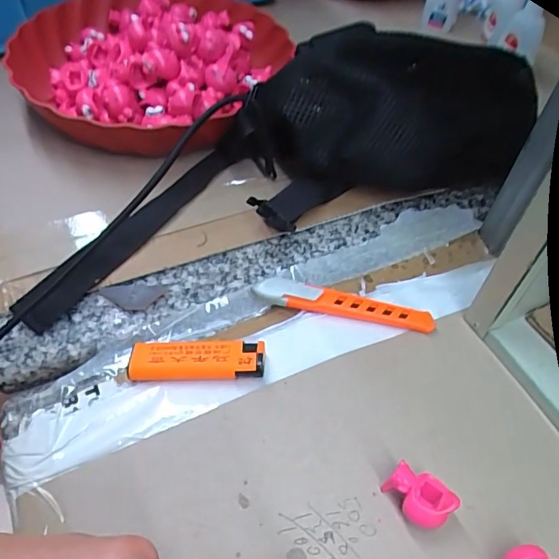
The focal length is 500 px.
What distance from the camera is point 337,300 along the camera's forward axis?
33.5 centimetres

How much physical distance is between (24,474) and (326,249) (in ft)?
0.794

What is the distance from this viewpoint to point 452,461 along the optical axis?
280 millimetres

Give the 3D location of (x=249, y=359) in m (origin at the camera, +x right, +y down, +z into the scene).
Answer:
(-0.018, 0.048, 0.298)

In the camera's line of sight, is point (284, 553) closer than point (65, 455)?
Yes

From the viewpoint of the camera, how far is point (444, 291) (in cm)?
35.9

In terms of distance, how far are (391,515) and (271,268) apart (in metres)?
0.180

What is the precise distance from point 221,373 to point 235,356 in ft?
0.044

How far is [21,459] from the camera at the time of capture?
0.905ft

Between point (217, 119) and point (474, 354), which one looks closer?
point (474, 354)

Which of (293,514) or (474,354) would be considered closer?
(293,514)

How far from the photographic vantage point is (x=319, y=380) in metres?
0.306

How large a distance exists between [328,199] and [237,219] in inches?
2.96

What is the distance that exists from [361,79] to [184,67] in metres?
0.142

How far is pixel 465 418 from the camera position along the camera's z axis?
29.9 cm

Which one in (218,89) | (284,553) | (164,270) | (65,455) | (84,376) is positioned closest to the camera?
(284,553)

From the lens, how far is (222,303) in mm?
343

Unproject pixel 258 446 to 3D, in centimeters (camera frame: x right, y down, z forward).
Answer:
(-1.2, 9.3, 28.0)

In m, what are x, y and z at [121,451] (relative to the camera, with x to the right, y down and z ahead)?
(-0.086, 0.094, 0.276)

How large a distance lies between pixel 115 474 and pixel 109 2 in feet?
1.494

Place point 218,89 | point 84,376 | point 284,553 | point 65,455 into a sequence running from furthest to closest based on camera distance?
point 218,89, point 84,376, point 65,455, point 284,553

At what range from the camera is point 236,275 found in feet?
1.184

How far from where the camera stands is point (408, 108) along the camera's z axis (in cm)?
36.3
